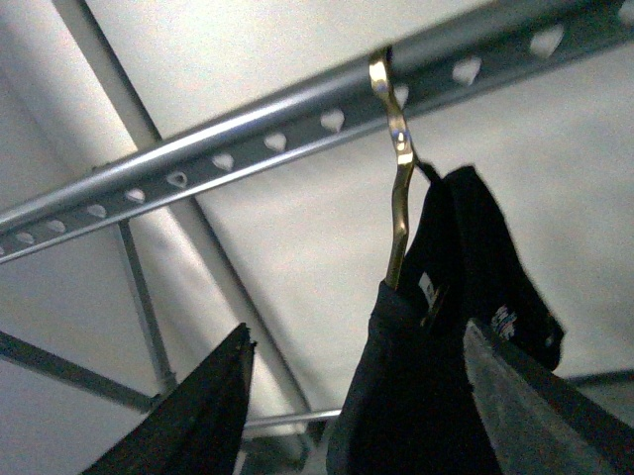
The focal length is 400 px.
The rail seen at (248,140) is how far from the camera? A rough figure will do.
Somewhere near 31 cm.
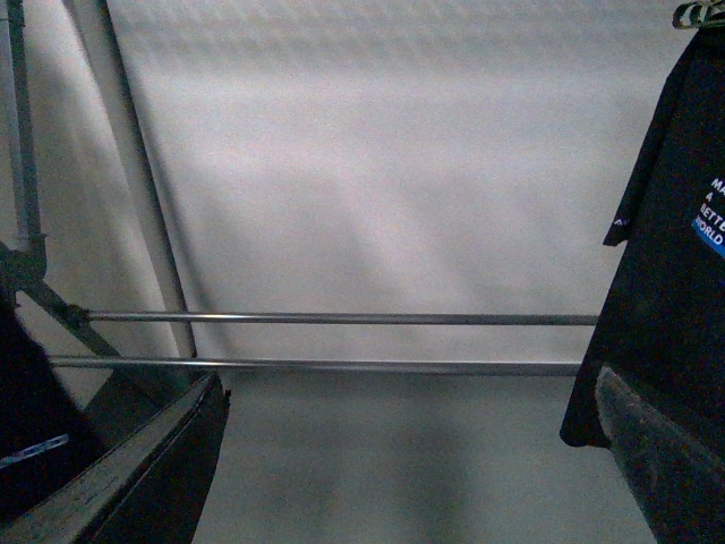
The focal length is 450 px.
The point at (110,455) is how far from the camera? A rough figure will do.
Somewhere near 7 cm.
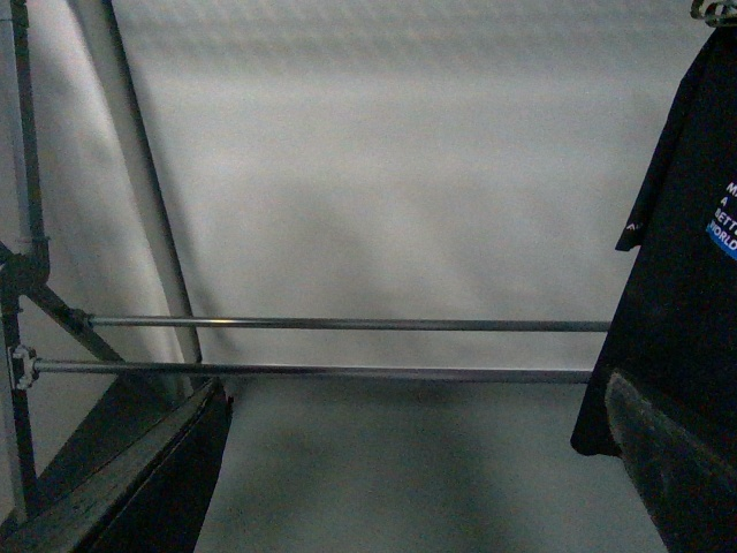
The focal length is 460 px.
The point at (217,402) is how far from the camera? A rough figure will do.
Somewhere near 9 cm.
